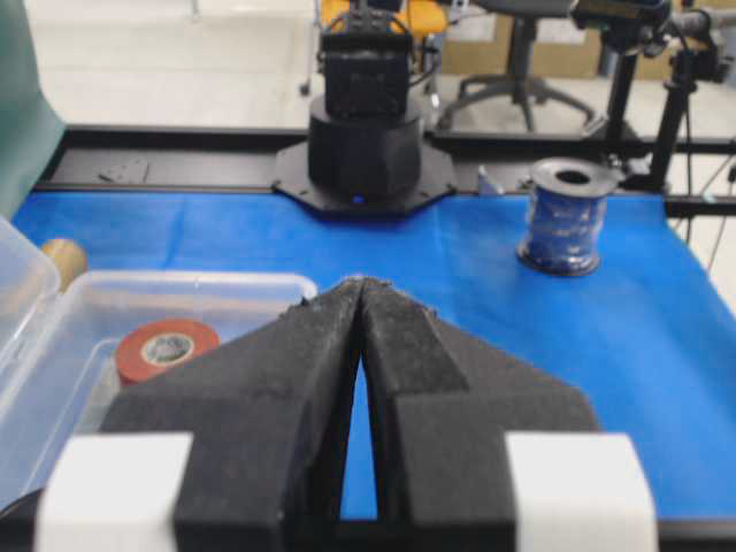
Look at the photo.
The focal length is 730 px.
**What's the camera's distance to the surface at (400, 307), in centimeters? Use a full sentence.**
The surface at (400, 307) is at a depth of 13.7 cm.

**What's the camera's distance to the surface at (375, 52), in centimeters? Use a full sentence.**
The surface at (375, 52) is at a depth of 69.1 cm.

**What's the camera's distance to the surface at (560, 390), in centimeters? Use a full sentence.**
The surface at (560, 390) is at a depth of 9.4 cm.

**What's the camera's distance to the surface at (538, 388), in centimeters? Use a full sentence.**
The surface at (538, 388) is at a depth of 9.5 cm.

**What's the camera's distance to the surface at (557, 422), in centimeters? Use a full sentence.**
The surface at (557, 422) is at a depth of 8.8 cm.

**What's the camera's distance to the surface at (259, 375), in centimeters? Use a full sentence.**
The surface at (259, 375) is at a depth of 10.1 cm.

